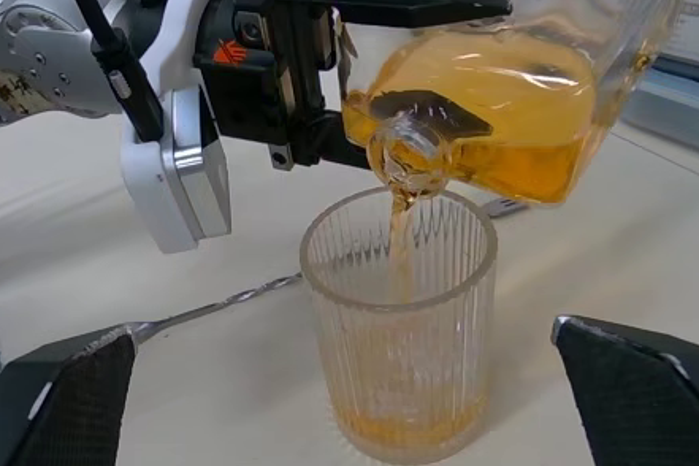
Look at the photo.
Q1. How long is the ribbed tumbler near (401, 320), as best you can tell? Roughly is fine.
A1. 11 cm

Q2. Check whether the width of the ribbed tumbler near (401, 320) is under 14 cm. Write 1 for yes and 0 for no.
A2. 1

